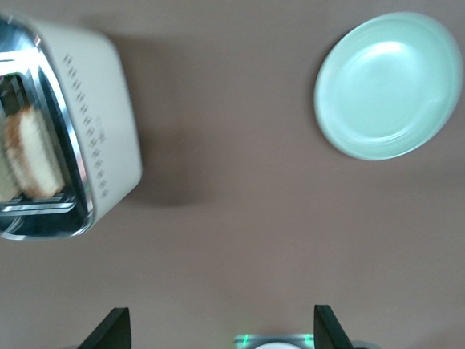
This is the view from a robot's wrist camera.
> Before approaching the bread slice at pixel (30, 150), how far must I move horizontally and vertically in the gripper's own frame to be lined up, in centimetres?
Left 20.7 cm and up 9.5 cm
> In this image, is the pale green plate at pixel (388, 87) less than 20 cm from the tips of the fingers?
No
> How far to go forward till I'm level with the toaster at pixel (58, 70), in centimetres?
About 17.2 cm
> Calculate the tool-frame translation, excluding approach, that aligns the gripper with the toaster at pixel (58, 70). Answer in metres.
Left 0.182 m and up 0.178 m
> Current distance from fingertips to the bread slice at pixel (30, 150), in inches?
About 10.9 in
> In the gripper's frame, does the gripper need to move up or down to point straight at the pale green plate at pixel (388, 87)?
Up
